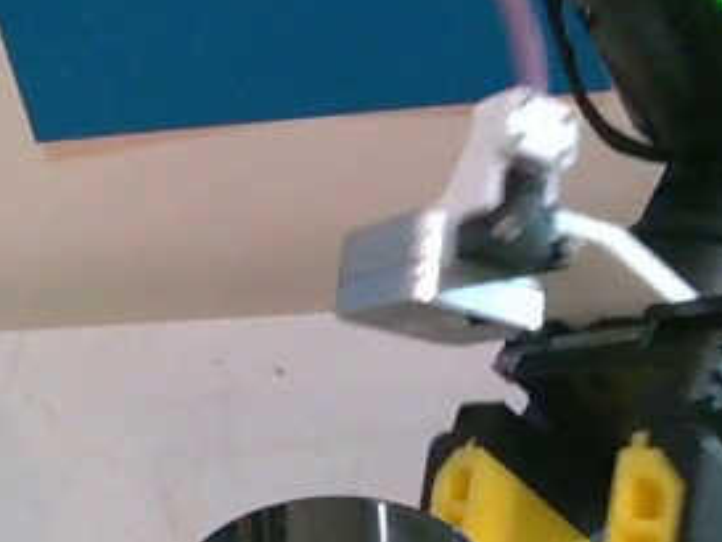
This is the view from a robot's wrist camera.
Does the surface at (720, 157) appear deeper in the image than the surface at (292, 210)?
No
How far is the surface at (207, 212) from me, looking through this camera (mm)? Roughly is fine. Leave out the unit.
785
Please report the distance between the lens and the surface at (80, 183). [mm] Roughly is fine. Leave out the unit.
784
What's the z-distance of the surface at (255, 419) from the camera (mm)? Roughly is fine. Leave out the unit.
659
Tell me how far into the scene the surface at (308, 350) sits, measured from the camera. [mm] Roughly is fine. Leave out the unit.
714
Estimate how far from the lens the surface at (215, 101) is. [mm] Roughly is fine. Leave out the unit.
735
